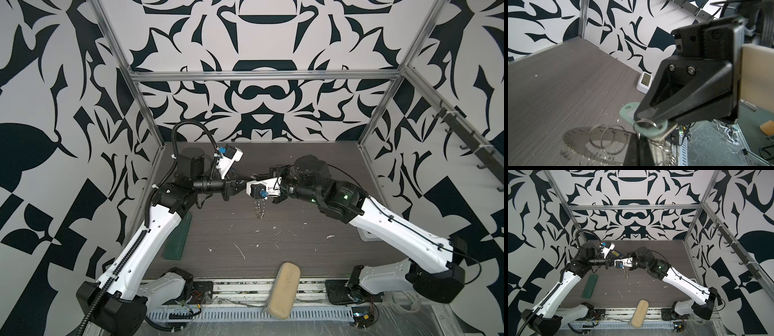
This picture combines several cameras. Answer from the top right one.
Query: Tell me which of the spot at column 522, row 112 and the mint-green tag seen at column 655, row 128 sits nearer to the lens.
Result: the mint-green tag seen at column 655, row 128
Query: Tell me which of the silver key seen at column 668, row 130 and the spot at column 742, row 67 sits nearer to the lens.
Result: the silver key seen at column 668, row 130
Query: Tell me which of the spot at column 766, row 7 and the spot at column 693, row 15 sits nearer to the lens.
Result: the spot at column 766, row 7
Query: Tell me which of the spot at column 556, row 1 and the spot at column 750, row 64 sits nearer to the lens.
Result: the spot at column 750, row 64
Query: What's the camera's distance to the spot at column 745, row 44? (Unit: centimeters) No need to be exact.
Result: 10 centimeters
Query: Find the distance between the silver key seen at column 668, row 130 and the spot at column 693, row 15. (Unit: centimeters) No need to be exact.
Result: 67 centimeters
